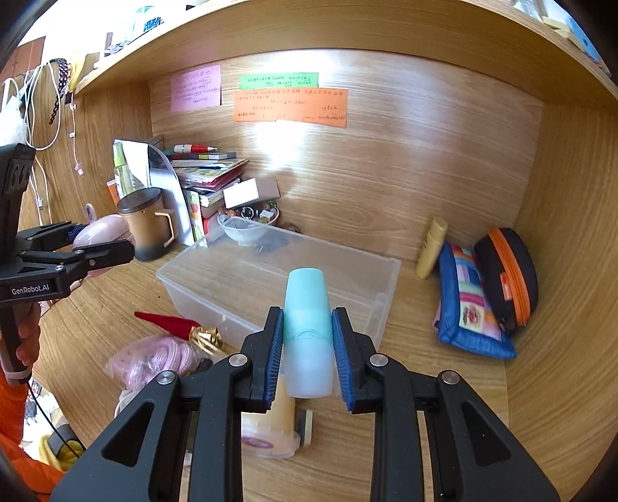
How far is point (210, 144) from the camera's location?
42.5cm

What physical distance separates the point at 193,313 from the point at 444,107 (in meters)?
0.441

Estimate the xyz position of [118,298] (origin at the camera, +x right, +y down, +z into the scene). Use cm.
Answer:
(-30.6, 6.9, 29.8)

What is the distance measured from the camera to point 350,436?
18.0cm

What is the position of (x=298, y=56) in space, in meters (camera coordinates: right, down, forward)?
(-0.011, -0.312, 0.277)

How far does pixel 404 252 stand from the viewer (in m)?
0.407

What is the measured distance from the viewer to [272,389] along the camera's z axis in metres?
0.068

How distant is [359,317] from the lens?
30.4 centimetres

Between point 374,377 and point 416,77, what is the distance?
36.8 cm

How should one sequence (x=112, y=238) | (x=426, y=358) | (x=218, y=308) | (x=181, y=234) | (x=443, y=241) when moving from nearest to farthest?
(x=112, y=238) < (x=218, y=308) < (x=426, y=358) < (x=443, y=241) < (x=181, y=234)

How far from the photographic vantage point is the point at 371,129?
0.317 m

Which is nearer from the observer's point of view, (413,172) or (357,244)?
(413,172)

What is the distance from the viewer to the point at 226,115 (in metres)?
0.378

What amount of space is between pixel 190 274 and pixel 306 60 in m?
0.371

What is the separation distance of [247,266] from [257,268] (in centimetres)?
1.8

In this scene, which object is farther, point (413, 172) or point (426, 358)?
point (413, 172)

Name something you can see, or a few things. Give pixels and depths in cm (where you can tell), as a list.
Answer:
- gold tassel [204,337]: 21.4 cm
- clear plastic bin [371,305]
- slim teal tube [308,340]: 10.4 cm
- desk [400,432]: 4.3 cm
- cream-coloured jar [270,433]: 13.4 cm
- blue pouch [469,309]: 23.2 cm

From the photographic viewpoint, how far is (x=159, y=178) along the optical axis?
1.149 ft
